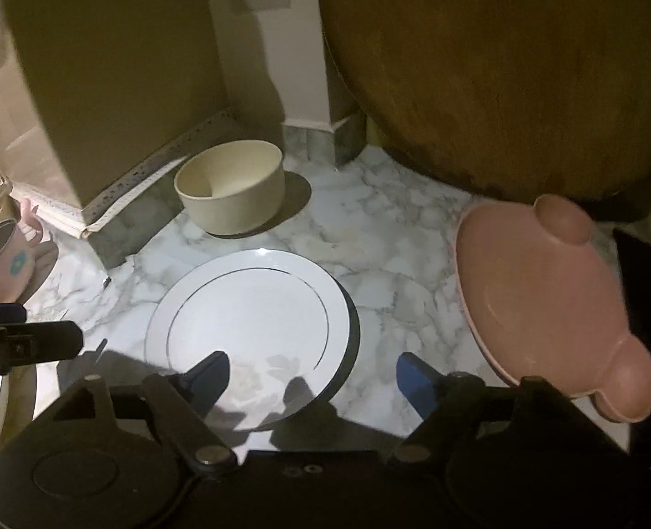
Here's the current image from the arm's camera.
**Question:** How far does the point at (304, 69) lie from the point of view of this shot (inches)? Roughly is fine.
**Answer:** I'd say 13 in.

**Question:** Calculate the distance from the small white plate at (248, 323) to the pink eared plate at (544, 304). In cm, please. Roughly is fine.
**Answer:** Roughly 25 cm in a straight line.

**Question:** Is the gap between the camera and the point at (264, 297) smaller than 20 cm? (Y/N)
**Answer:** N

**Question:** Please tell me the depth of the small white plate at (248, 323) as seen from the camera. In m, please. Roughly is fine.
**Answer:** That's 0.26 m.

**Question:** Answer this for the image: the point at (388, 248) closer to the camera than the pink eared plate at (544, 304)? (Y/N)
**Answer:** N

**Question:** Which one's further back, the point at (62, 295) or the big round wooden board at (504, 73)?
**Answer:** The point at (62, 295) sits farther back.

